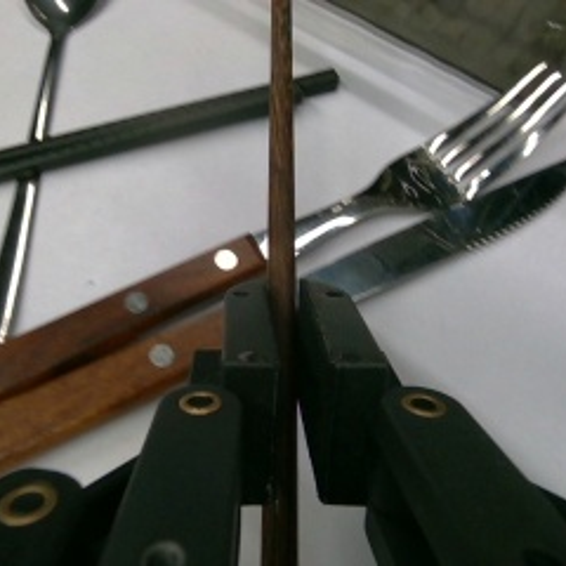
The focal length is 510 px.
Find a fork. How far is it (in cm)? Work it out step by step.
Position in the image: (444, 170)
Opposite edges: (422, 145), (458, 201)
Size in pixels = √((458 − 422)² + (201 − 145)²) = 67 px
True size ≈ 2.2 cm
Depth = focal length × true size ÷ size in pixels = 510 × 2.2 ÷ 67 = 16.7 cm
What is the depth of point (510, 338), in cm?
13.7
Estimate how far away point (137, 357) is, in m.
0.128
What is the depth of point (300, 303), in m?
0.096
